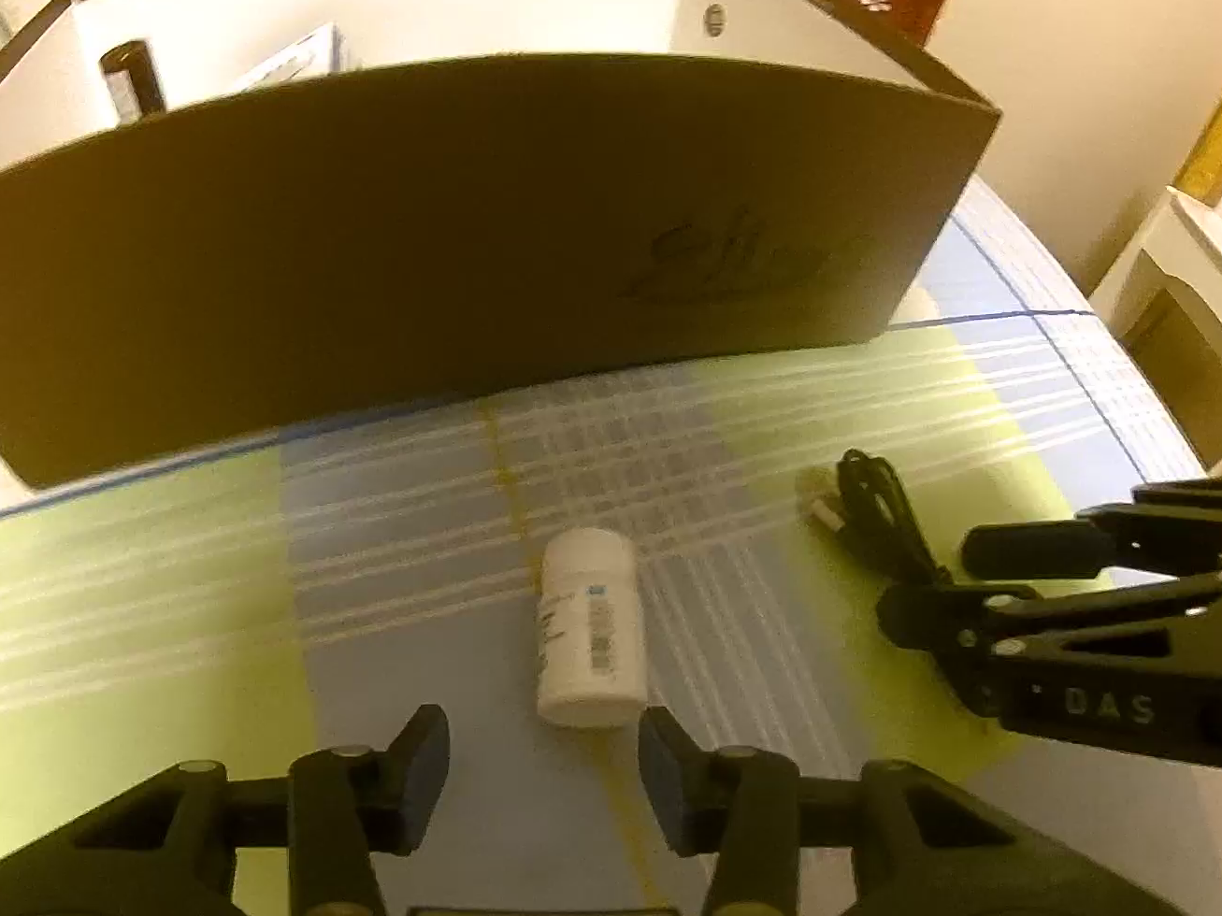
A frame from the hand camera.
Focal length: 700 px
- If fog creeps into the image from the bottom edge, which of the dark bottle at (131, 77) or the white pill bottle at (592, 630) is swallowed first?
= the white pill bottle
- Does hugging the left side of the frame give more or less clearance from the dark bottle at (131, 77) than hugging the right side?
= less
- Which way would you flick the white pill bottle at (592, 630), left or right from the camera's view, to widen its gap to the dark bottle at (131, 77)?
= right
